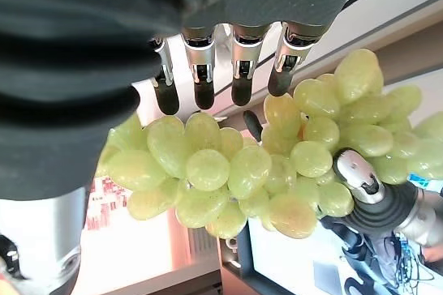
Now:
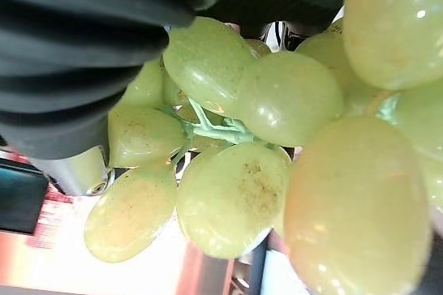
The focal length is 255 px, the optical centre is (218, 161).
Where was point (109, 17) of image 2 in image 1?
on the gripper
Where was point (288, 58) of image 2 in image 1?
moved
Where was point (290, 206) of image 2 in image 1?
moved
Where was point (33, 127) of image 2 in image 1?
on the gripper
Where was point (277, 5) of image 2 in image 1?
on the gripper
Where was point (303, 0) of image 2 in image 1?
on the gripper
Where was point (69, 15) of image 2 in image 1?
on the gripper
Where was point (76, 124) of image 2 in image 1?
on the gripper
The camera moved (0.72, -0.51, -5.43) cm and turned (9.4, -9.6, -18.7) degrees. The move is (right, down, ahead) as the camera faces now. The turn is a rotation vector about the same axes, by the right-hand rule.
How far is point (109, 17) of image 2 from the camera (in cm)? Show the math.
Same point in image 1: it moves with the camera, so can't triangulate
Depth by eye ≈ 4.8 cm
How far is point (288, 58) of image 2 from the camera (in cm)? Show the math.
Same point in image 1: it moved, so can't triangulate
Depth by eye ≈ 7.2 cm
